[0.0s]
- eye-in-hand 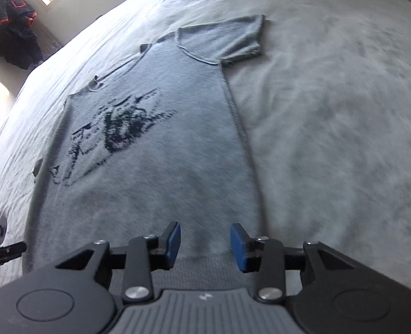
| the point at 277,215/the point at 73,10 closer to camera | The point at 277,215 |
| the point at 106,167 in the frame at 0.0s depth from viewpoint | 310 millimetres |
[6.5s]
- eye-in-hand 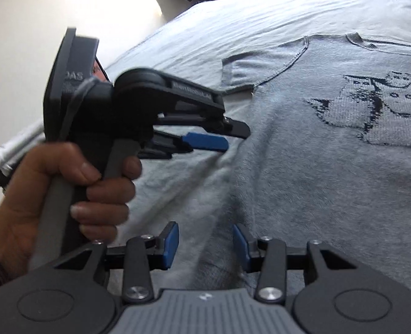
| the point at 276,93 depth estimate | 289 millimetres |
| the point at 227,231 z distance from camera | 189 millimetres |
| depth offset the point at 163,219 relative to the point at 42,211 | 107 millimetres |
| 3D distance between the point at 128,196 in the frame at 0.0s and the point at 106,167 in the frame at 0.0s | 77 millimetres |
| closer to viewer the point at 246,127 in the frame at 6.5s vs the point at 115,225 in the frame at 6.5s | The point at 115,225 in the frame at 6.5s |
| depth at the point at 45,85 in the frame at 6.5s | 1162 millimetres |
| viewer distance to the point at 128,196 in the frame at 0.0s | 266 millimetres |
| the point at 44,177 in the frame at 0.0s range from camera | 378 millimetres |
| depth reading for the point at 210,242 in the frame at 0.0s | 198 millimetres |
